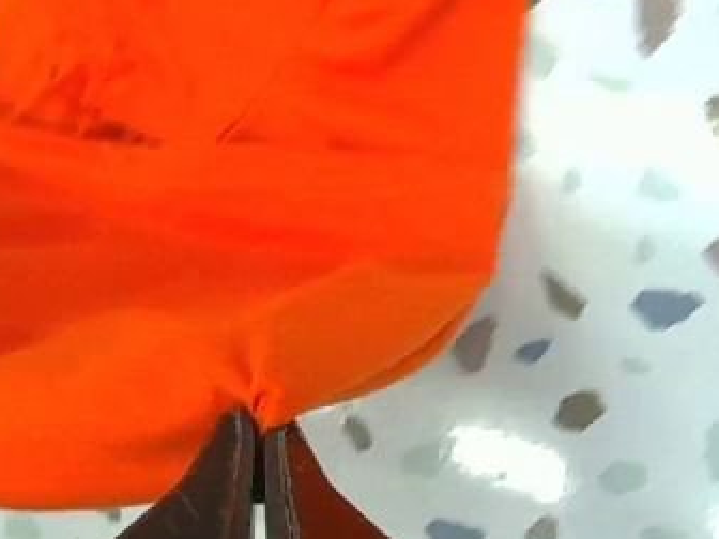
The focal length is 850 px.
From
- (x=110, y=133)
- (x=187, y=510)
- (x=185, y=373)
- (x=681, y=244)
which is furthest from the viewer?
(x=110, y=133)

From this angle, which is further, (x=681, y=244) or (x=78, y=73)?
(x=78, y=73)

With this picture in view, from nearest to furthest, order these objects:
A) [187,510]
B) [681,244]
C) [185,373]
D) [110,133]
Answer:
1. [187,510]
2. [185,373]
3. [681,244]
4. [110,133]

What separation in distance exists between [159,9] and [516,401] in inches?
7.35

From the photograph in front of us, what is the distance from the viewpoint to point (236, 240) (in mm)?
287

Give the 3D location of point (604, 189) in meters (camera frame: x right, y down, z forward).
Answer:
(0.076, -0.025, 0.277)

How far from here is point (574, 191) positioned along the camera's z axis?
0.916 feet

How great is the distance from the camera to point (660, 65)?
27.2cm

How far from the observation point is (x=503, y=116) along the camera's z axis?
280mm

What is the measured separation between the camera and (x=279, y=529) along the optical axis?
92 mm

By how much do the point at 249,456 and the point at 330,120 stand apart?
18.6 cm

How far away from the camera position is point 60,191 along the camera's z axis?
302 mm

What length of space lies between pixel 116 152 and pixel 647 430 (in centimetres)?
20.3

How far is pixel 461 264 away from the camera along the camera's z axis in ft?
0.901

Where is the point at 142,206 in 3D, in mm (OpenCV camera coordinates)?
(-77, -22, 294)

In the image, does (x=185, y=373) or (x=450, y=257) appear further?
(x=450, y=257)

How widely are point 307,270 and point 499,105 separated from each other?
0.081m

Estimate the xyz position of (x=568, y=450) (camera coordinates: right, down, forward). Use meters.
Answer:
(0.068, 0.059, 0.280)

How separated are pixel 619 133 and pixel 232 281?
0.129 meters

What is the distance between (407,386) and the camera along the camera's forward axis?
0.295 meters

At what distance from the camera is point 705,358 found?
0.882 ft

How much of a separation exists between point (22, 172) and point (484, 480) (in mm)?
201

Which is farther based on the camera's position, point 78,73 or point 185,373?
point 78,73
